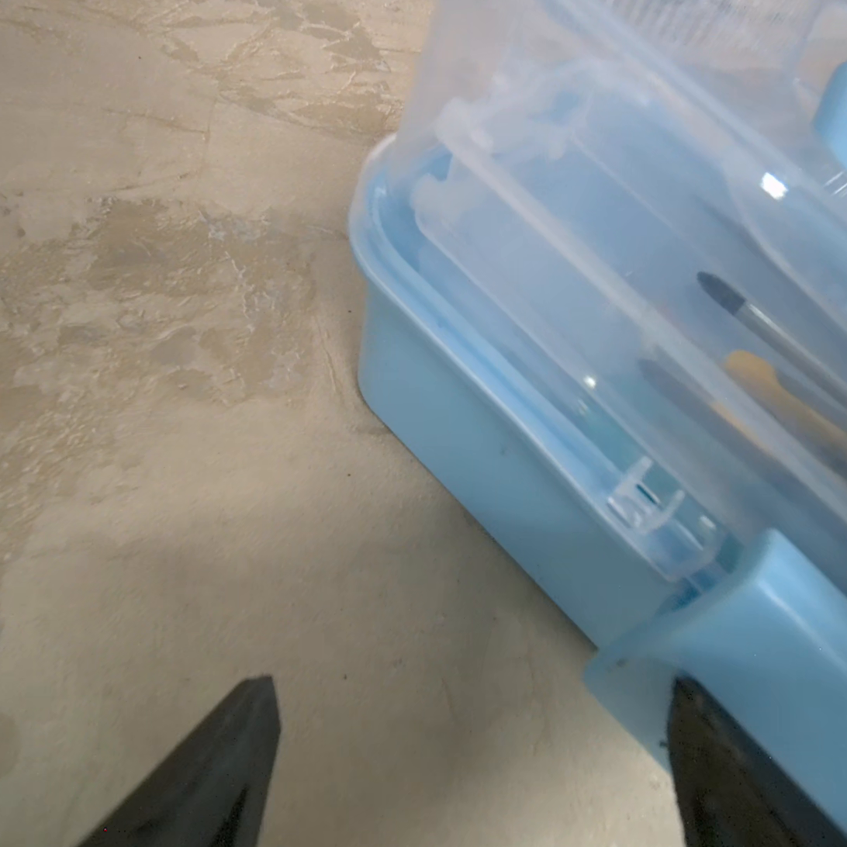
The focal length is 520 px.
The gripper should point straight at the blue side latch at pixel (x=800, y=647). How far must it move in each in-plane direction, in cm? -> 5.3 cm right; 1.9 cm up
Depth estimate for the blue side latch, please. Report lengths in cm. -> roughly 8.3 cm
